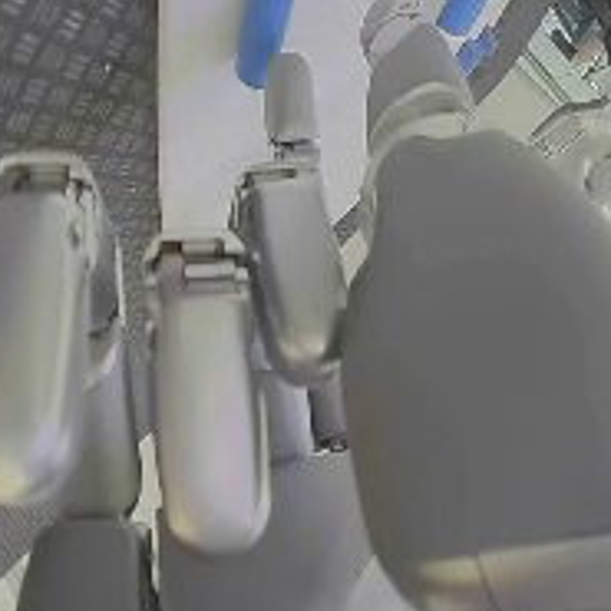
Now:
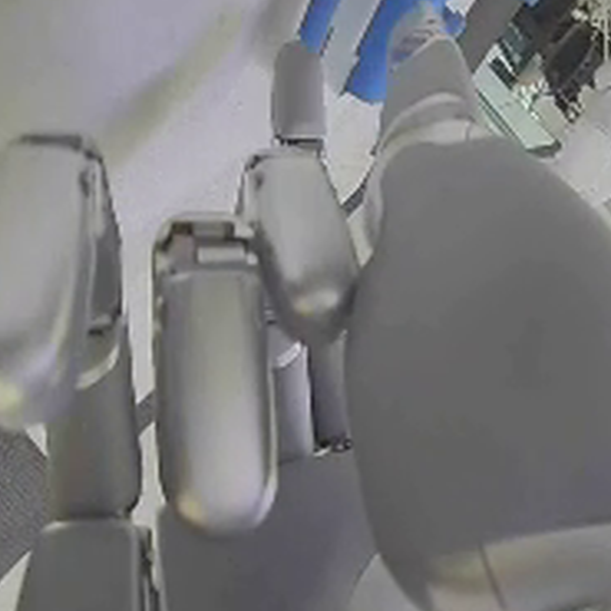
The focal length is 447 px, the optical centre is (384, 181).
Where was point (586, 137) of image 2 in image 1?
out of view
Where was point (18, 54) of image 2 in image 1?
out of view
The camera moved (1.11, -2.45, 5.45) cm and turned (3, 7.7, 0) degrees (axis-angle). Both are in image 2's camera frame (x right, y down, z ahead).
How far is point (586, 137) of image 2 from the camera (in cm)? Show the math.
Same point in image 1: out of view, so can't triangulate
Depth by eye ≈ 35.7 cm
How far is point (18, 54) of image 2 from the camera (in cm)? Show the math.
Same point in image 1: out of view, so can't triangulate
Depth by eye ≈ 6.8 cm
